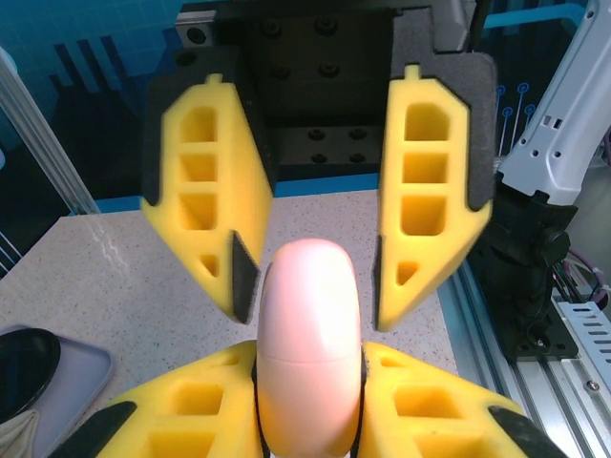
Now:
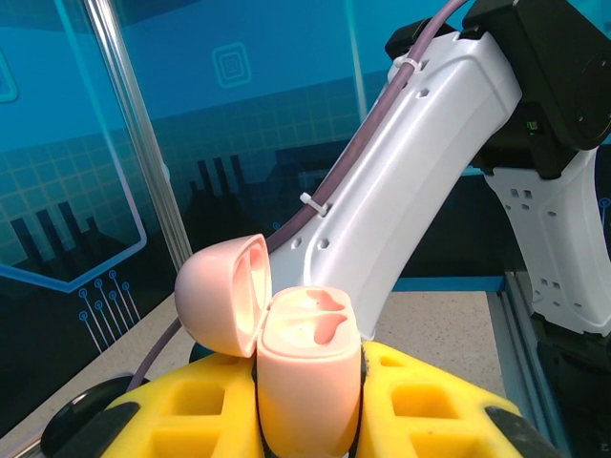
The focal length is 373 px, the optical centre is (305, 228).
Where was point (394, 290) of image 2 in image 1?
[314, 193]
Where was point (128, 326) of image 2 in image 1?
[6, 267]
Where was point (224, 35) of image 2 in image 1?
out of view
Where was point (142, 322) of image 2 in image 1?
[25, 259]
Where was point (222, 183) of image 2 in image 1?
[97, 76]
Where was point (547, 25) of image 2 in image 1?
out of view
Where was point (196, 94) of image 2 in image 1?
out of view
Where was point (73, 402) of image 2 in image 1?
out of view
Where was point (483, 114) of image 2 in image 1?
out of view
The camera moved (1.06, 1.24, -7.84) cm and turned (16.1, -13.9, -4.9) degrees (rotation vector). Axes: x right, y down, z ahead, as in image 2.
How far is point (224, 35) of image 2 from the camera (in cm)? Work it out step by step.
In image 1: out of view, so can't triangulate
Depth ≈ 70.7 cm
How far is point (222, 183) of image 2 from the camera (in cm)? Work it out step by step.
In image 1: (97, 76)
Lens distortion: small
With the camera's turn undone = (97, 76) rotated by (-16.1, 13.9, 4.9) degrees = (221, 186)
Disparity in y = 186 − 183 = 3 px, too small to triangulate
Depth ≈ 83.7 cm
